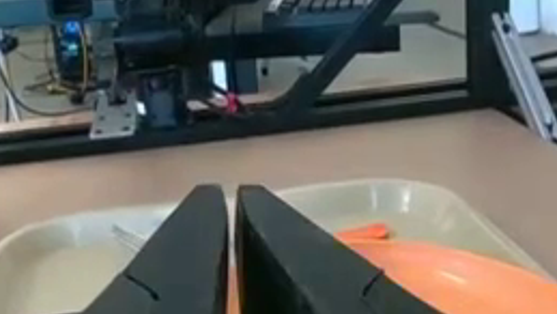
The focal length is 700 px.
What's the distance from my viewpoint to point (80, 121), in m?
0.953 metres.
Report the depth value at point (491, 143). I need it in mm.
816 millimetres.
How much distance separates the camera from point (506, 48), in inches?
34.3 inches.
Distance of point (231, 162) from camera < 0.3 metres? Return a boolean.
False
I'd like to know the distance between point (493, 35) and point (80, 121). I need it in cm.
55.2 centimetres.
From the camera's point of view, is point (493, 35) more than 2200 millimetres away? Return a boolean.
False
